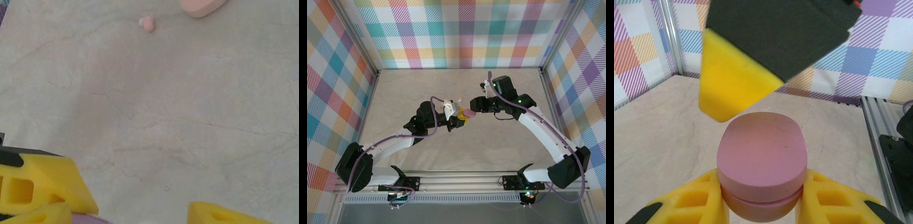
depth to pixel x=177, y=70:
38.5 cm
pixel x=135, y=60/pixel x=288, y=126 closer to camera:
pixel x=288, y=126
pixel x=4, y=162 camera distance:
12.0 cm
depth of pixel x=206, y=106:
35.7 cm
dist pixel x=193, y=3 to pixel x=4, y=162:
30.7 cm
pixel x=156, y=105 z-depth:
39.3 cm
